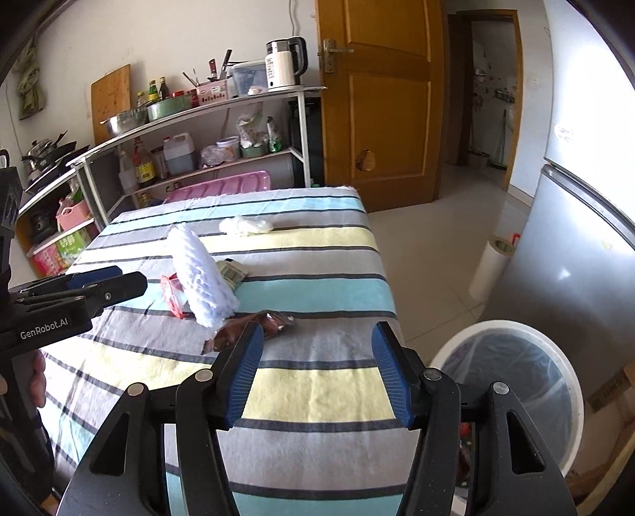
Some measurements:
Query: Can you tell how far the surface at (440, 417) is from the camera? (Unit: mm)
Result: 54 mm
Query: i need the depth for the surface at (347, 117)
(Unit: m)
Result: 1.019 m
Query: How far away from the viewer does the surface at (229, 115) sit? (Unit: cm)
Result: 111.5 cm
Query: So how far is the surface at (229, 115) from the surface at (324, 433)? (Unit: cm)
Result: 145.2 cm
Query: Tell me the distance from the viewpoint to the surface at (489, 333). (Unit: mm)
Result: 235 mm
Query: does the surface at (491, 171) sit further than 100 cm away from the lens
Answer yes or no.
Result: Yes
